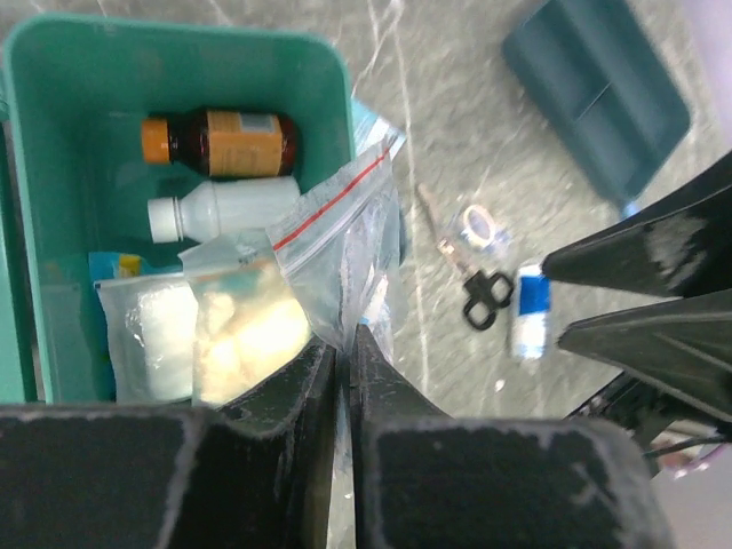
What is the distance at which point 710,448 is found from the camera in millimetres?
535

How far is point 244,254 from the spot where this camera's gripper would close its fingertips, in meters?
0.145

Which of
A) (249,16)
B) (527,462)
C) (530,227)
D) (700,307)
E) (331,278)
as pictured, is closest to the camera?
(527,462)

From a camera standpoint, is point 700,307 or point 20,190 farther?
point 20,190

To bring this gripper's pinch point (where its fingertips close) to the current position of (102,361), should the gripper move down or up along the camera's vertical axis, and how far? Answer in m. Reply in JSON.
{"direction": "down", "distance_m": 0.036}

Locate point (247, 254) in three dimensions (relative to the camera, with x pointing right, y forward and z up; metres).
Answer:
(-0.071, 0.271, 0.014)

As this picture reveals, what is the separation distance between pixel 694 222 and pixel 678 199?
12 millimetres

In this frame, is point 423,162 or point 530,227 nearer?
point 423,162

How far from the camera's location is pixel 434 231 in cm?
40.2

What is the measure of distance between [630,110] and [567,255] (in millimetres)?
342

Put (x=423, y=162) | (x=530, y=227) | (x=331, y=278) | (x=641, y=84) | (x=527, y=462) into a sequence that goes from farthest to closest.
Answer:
(x=641, y=84) → (x=530, y=227) → (x=423, y=162) → (x=331, y=278) → (x=527, y=462)

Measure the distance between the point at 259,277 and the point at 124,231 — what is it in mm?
115

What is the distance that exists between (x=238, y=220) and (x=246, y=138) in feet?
0.180

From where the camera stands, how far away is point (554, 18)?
440 millimetres

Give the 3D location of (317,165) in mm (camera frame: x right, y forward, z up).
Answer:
(-32, 300, 75)

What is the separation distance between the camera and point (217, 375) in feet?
0.901

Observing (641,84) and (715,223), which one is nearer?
(715,223)

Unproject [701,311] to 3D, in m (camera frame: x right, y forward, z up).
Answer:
(0.127, 0.166, -0.013)

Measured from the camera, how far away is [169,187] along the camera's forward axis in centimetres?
32.1

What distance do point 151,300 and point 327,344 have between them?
197mm

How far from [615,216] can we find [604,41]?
187mm

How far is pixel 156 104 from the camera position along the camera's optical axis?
291 mm

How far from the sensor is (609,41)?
0.476m

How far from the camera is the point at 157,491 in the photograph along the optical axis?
3.0 cm

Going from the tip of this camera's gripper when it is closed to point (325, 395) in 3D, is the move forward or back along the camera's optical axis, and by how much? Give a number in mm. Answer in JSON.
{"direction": "back", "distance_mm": 64}

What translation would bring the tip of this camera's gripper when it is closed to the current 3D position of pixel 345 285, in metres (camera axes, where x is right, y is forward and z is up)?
(-0.007, -0.010, 0.016)

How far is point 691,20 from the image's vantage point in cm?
54.0
